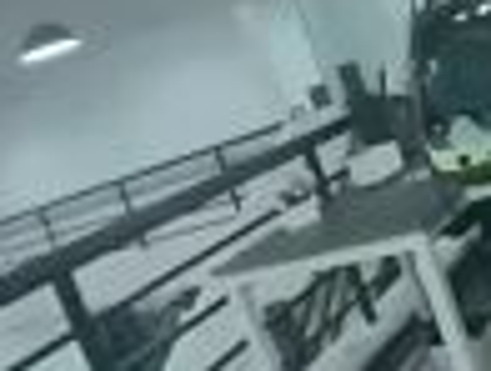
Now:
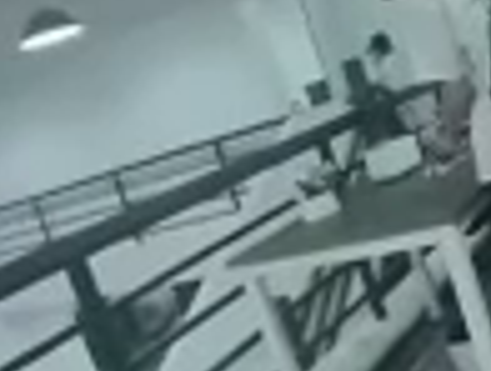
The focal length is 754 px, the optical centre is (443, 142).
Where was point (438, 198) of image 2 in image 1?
[420, 204]
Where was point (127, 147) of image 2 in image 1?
[130, 156]
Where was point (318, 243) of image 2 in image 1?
[309, 248]
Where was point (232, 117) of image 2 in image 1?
[233, 123]
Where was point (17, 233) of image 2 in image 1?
[24, 242]
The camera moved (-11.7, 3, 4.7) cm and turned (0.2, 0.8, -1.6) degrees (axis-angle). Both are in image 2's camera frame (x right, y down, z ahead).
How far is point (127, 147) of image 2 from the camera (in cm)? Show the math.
In image 1: (130, 156)
Lens distortion: too large to triangulate
Depth by eye ≈ 569.4 cm
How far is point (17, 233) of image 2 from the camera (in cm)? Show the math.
In image 1: (24, 242)
Lens distortion: too large to triangulate
Depth by eye ≈ 583.1 cm
